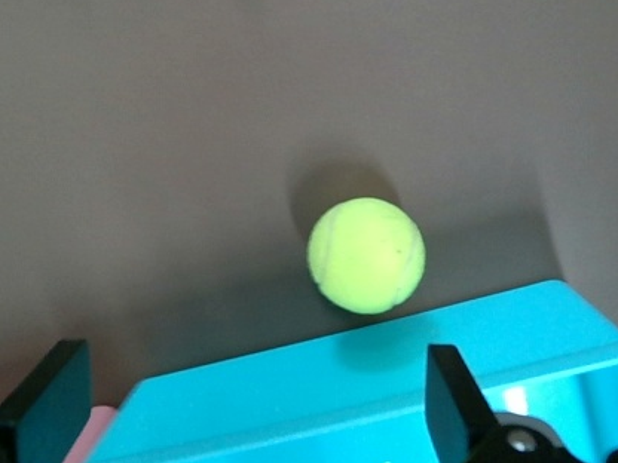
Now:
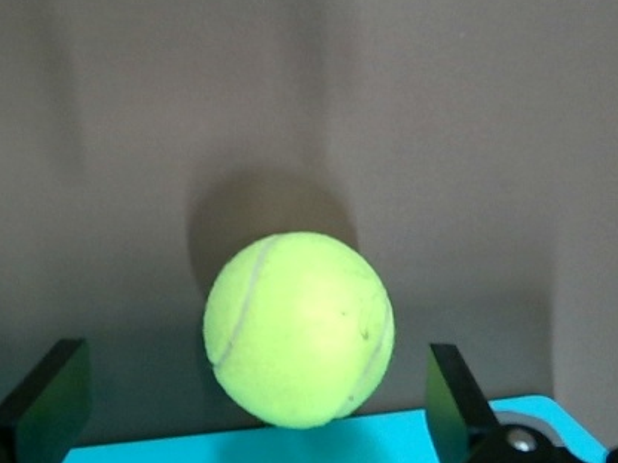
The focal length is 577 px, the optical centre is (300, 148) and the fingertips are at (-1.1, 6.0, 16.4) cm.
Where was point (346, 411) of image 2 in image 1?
[399, 297]
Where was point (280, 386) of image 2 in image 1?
[355, 287]
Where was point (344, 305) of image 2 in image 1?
[383, 236]
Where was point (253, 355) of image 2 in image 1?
[337, 273]
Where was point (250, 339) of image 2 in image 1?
[334, 264]
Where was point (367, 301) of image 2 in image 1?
[398, 232]
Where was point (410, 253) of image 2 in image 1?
[434, 197]
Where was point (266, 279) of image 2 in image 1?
[337, 229]
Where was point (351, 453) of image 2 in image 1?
[418, 329]
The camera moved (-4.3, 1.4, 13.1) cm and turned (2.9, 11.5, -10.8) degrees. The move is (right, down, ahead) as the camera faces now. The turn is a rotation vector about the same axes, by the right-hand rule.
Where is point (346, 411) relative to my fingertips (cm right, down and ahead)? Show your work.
Same point in image 1: (399, 297)
Lens distortion: small
Without the rotation = (399, 297) rotated by (-2.9, -11.5, 10.8) degrees = (251, 332)
Disparity in x = 251 - 346 = -95 px
Pixels from centre = 251 - 300 = -49 px
Depth = (focal length * move right - pixels from centre * move ahead) / disparity = (577 * (-4.3) - (-49) * 13.1) / (-95) = (-2481.1 - (-641.9)) / (-95) = -1839.2 / (-95) = 19.4 cm
Right of the camera = (x - centre x) * depth / focal length = (346 - 300) * 19.4 / 577 = 1.5 cm
Down from the camera = (y - centre y) * depth / focal length = (411 - 148) * 19.4 / 577 = 8.8 cm
Offset = (right, down, depth) - fingertips = (1.5, 8.8, 19.4) - (-1.1, 6.0, 16.4) = (2.6, 2.8, 3.0) cm
Between the fingers? no
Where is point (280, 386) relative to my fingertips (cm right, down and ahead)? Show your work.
Same point in image 1: (355, 287)
Lens distortion: small
Without the rotation = (355, 287) rotated by (-2.9, -11.5, 10.8) degrees = (209, 316)
Disparity in x = 209 - 280 = -71 px
Pixels from centre = 209 - 300 = -91 px
Depth = (focal length * move right - pixels from centre * move ahead) / disparity = (577 * (-4.3) - (-91) * 13.1) / (-71) = (-2481.1 - (-1192.1)) / (-71) = -1289 / (-71) = 18.2 cm
Right of the camera = (x - centre x) * depth / focal length = (280 - 300) * 18.2 / 577 = -0.6 cm
Down from the camera = (y - centre y) * depth / focal length = (386 - 148) * 18.2 / 577 = 7.5 cm
Offset = (right, down, depth) - fingertips = (-0.6, 7.5, 18.2) - (-1.1, 6.0, 16.4) = (0.5, 1.5, 1.8) cm
Between the fingers? no
